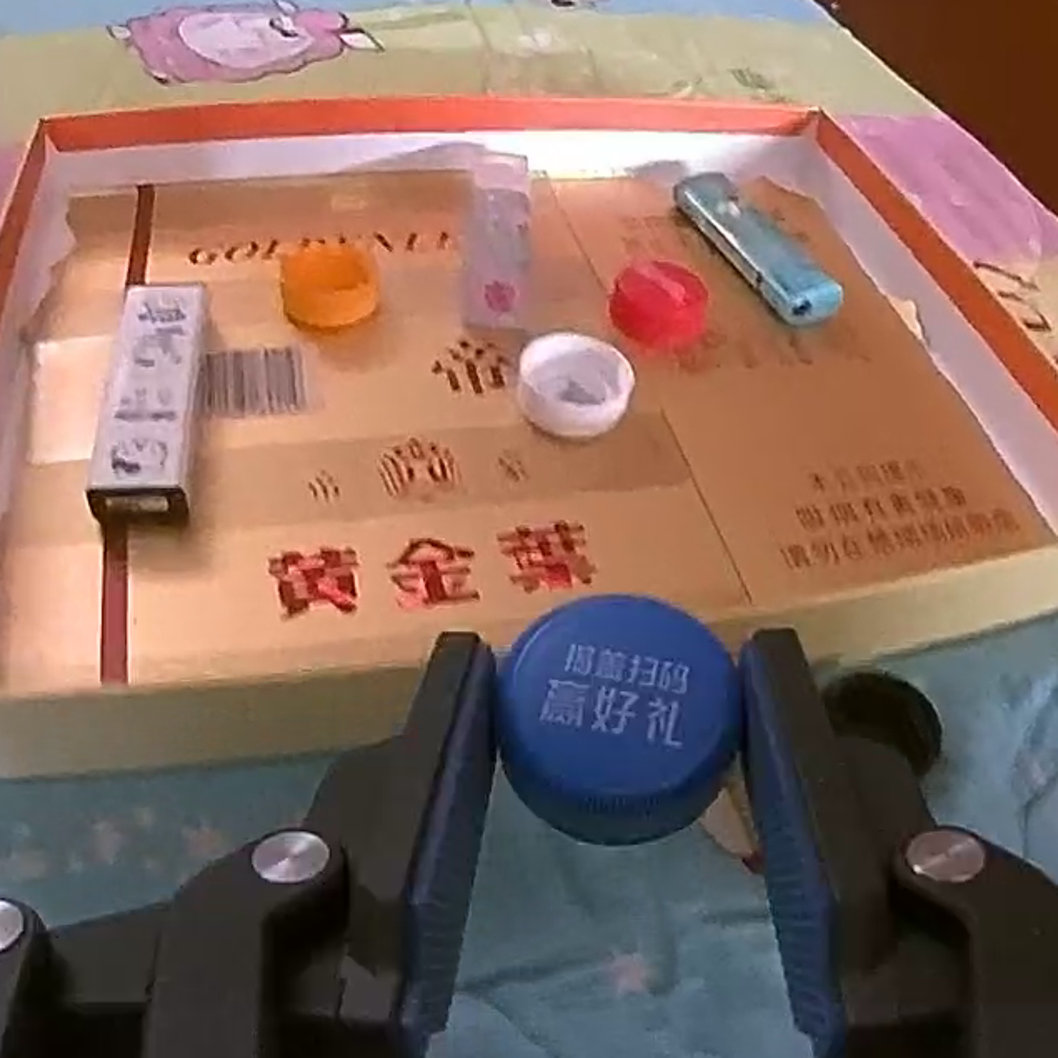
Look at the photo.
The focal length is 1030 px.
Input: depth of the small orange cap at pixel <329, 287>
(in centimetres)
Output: 28.3 centimetres
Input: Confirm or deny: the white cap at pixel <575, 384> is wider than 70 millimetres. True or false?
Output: false
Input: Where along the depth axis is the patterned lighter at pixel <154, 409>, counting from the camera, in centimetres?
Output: 23.5 centimetres
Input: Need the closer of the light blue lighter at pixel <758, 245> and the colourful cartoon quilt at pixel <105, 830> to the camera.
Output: the colourful cartoon quilt
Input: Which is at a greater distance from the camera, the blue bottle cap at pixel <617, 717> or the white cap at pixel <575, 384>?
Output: the white cap
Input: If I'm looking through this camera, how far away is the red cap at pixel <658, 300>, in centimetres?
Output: 30.4 centimetres
